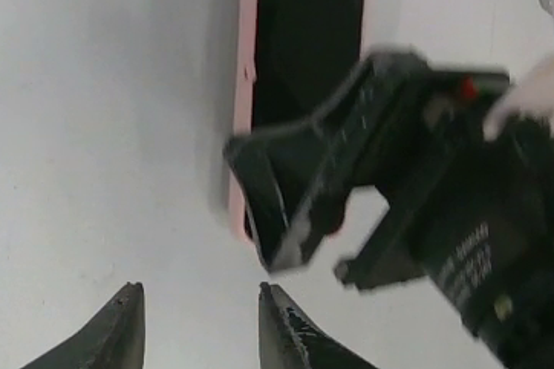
Operator: Looking at the gripper, is the phone off to its left or its right? Reply in plain English.
Robot: right
Operator: gripper pushed 10 cm where it points... still short of the phone?
Robot: yes
